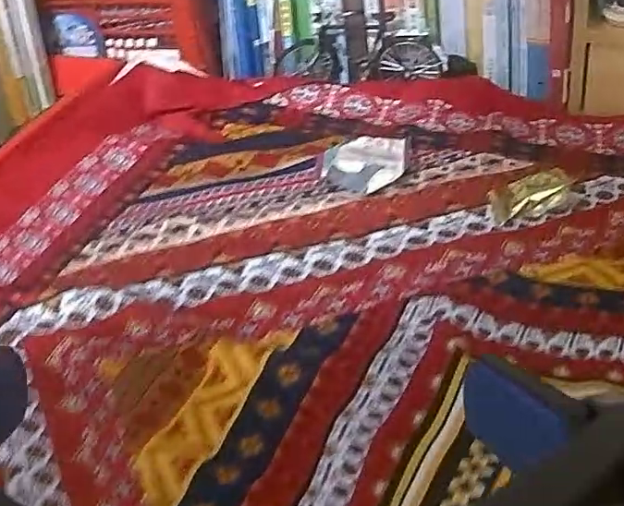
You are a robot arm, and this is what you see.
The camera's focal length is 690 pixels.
Can you tell how far pixel (104, 495) is from the camera (cm)?
Close to 35.7 centimetres.
What's the distance between pixel (472, 124) and pixel (204, 430) (cm)?
38.0 centimetres or so.
What's the camera's distance to pixel (204, 430) (cm)?
38.7 centimetres.
What's the straight distance from pixel (435, 103) over to pixel (328, 104) (cm)?
Around 10.5 centimetres, point to point.
Estimate how far pixel (103, 162) lies from pixel (104, 495) in the physical scene. In cm, please.
About 33.1 centimetres, straight-line.
the camera and pixel (103, 162) more than 30 centimetres apart? Yes or no?
yes
In this picture, how far from the camera is pixel (472, 124) (cm)?
Maybe 61.5 centimetres.
